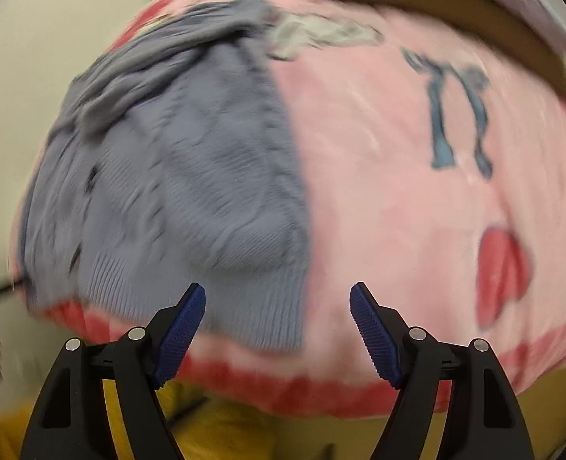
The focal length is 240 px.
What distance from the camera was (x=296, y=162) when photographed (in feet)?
0.577

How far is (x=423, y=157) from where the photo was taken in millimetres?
172

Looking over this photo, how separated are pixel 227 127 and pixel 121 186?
11.6 centimetres

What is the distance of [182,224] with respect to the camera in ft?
0.545

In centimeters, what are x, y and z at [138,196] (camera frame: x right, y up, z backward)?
(-12.7, 2.9, -18.7)

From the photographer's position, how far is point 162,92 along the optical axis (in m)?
0.238

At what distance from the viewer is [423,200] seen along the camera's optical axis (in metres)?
0.161

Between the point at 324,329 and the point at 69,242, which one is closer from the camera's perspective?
the point at 324,329

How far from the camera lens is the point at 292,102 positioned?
7.64 inches

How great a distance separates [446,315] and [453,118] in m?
0.180

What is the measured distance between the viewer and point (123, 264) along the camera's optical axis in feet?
0.579

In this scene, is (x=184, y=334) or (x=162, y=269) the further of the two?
(x=162, y=269)

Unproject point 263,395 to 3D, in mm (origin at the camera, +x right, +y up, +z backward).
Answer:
(-14, -121, -148)

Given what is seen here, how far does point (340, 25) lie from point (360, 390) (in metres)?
0.435

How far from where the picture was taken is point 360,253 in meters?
0.158

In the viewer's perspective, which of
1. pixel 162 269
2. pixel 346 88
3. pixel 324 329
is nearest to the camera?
pixel 324 329

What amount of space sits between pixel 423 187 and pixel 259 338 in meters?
0.163

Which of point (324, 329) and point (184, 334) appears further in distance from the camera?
point (324, 329)

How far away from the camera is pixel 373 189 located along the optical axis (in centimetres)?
17.0

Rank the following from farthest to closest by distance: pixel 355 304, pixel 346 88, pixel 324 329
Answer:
pixel 346 88, pixel 324 329, pixel 355 304

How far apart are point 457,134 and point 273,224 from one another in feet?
0.624

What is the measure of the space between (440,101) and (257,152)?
194 mm

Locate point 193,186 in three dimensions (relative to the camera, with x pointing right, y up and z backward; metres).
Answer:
(-0.067, 0.033, -0.172)
